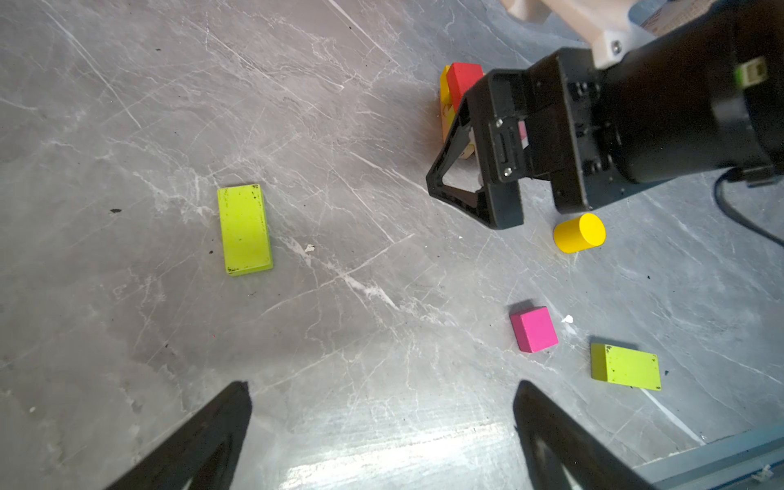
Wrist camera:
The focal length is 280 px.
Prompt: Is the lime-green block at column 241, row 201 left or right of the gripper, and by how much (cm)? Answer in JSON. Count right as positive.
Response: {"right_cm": -10.3}

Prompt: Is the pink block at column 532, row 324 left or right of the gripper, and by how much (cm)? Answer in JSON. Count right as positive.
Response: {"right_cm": 13.1}

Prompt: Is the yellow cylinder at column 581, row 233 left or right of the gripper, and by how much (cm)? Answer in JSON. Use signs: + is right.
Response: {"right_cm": 18.6}

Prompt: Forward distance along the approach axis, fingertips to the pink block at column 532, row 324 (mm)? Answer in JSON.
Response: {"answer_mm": 118}

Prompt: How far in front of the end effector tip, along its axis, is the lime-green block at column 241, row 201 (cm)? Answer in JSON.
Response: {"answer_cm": 13.5}

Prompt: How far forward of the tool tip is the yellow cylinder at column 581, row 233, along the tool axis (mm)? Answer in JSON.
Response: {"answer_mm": 165}

